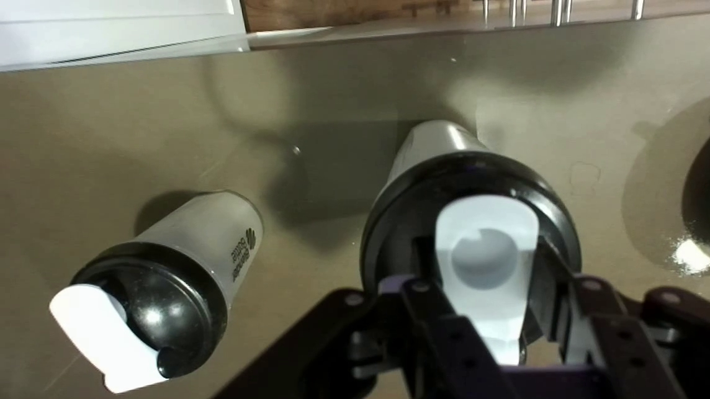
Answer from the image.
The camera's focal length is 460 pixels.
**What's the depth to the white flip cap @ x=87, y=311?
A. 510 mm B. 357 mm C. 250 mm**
C. 250 mm

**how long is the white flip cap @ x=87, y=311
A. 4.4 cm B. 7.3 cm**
B. 7.3 cm

